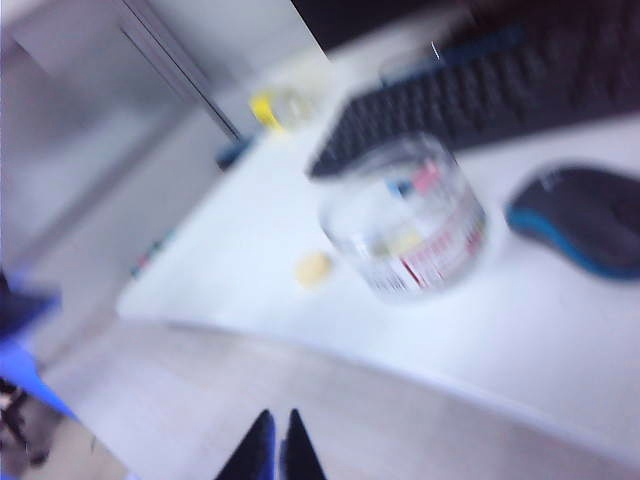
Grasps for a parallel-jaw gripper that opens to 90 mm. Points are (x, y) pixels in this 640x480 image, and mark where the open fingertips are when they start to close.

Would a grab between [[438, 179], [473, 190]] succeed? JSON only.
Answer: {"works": false, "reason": "too_narrow"}

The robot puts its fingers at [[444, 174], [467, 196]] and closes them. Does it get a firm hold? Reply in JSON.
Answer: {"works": false, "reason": "too_narrow"}

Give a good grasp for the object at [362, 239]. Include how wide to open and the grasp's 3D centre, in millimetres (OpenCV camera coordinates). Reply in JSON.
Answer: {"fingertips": [[431, 200], [478, 168]], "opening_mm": 37, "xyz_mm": [88, -37, 311]}

